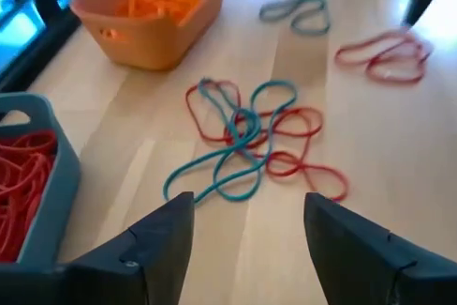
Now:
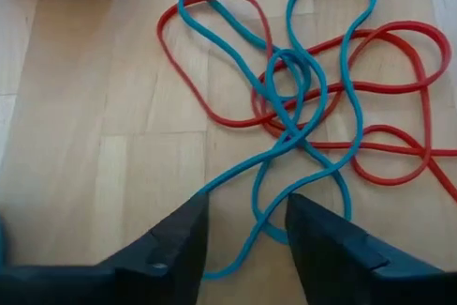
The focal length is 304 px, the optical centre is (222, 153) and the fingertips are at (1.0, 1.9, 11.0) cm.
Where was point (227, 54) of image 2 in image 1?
[218, 109]
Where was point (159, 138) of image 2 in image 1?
[172, 141]
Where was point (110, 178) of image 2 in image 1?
[142, 156]
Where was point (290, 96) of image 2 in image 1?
[243, 131]
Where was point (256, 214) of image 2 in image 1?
[214, 181]
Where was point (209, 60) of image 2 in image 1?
[208, 111]
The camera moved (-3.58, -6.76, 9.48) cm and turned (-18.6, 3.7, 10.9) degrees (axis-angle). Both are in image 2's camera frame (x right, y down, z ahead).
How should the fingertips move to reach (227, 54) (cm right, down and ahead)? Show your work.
Same point in image 1: (218, 109)
Lens distortion: small
Without the rotation = (218, 109) rotated by (18.6, -3.7, -10.9) degrees = (177, 3)
Shift in y = 3 − 54 = -51 px
Pixels from centre = 3 − 153 = -150 px
Depth = (focal length × move down − pixels from centre × move ahead) / shift = (304 × (-6.76) − (-150) × 9.48) / (-51) = (-2055.04 − (-1422)) / (-51) = -633.04 / (-51) = 12.4 cm
Right of the camera = (x − centre x) × depth / focal length = (227 − 222) × 12.4 / 304 = 0.2 cm
Down from the camera = (y − centre y) × depth / focal length = (54 − 153) × 12.4 / 304 = -4.0 cm
Offset = (right, down, depth) − fingertips = (0.2, -4.0, 12.4) − (1.0, 1.9, 11.0) = (-0.8, -5.9, 1.4) cm
Between the fingers? no
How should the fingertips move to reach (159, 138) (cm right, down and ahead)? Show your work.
Same point in image 1: (172, 141)
Lens distortion: small
Without the rotation = (172, 141) rotated by (18.6, -3.7, -10.9) degrees = (136, 50)
Shift in y = 50 − 138 = -88 px
Pixels from centre = 50 − 153 = -103 px
Depth = (focal length × move down − pixels from centre × move ahead) / shift = (304 × (-6.76) − (-103) × 9.48) / (-88) = (-2055.04 − (-976.44)) / (-88) = -1078.6 / (-88) = 12.3 cm
Right of the camera = (x − centre x) × depth / focal length = (159 − 222) × 12.3 / 304 = -2.5 cm
Down from the camera = (y − centre y) × depth / focal length = (138 − 153) × 12.3 / 304 = -0.6 cm
Offset = (right, down, depth) − fingertips = (-2.5, -0.6, 12.3) − (1.0, 1.9, 11.0) = (-3.5, -2.5, 1.3) cm
Between the fingers? no
